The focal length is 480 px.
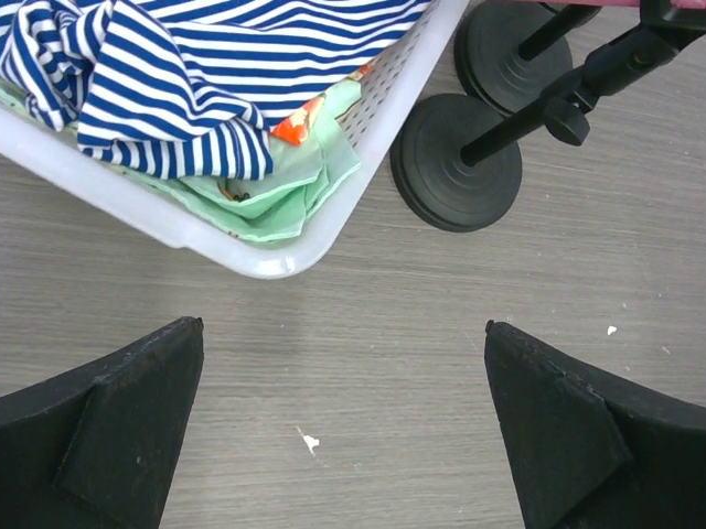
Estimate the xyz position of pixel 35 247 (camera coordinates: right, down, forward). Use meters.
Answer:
(-0.196, -0.011, 0.292)

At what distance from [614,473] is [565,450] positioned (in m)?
0.017

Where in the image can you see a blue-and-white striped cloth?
(202, 76)

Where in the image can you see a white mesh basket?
[148, 215]

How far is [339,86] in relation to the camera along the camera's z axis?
29.2 centimetres

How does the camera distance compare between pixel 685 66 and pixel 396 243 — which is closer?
pixel 396 243

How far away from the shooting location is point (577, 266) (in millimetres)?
414

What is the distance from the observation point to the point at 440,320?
1.209 ft

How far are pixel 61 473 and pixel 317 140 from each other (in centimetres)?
24.6

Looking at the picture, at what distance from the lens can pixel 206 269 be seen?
0.321 m

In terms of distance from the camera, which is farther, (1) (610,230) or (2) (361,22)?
(1) (610,230)

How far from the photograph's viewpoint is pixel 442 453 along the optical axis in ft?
1.171

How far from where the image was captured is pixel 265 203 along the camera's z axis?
0.867 ft

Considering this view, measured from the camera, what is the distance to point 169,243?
21.8 cm

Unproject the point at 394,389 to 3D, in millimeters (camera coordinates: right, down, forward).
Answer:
(30, 92, 351)

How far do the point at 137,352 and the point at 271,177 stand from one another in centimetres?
19.6

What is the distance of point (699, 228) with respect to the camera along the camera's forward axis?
1.519 feet

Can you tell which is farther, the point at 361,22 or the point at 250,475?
the point at 250,475

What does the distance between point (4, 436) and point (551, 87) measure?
28.0cm
